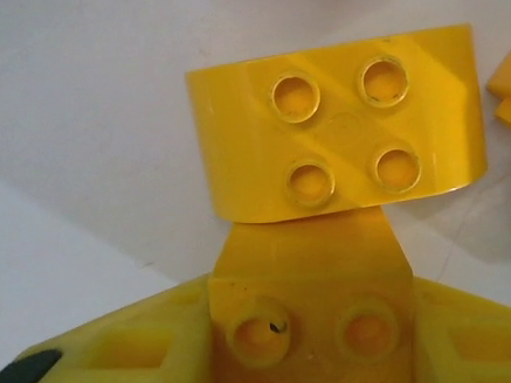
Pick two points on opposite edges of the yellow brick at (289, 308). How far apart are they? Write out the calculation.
Physical span ≈ 3.2 cm
Endpoints: (211, 308), (413, 308)
Span in the image = 413 - 211 = 202 px
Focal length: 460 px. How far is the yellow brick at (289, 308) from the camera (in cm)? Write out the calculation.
Depth = focal length · physical span / span in the image = 460 · 3.2 / 202 = 7.3 cm
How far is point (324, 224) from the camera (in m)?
0.091
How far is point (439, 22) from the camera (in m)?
0.102
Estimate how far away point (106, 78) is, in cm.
10.4
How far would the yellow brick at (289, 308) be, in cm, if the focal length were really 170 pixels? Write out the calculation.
Depth = focal length · physical span / span in the image = 170 · 3.2 / 202 = 2.7 cm
